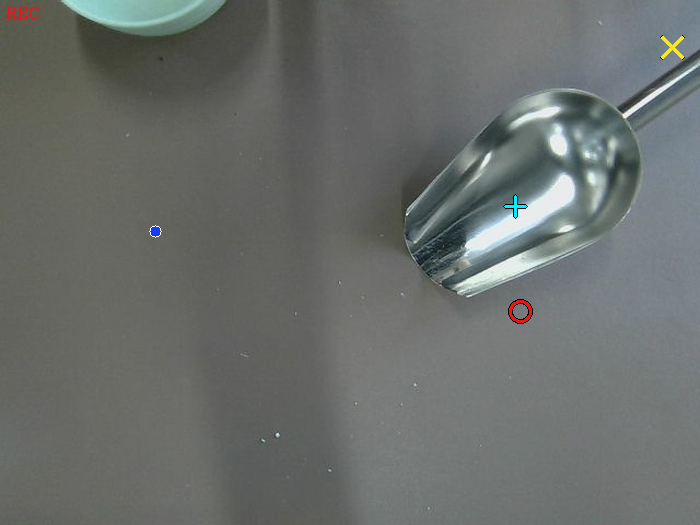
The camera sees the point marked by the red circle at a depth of 34.4 centimeters.
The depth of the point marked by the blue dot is 35.5 centimeters.
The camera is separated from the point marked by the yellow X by 33.4 centimeters.
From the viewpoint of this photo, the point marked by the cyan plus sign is 32.0 centimeters away.
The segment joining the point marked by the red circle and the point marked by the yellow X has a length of 20.2 centimeters.
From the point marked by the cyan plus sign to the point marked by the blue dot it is 24.4 centimeters.
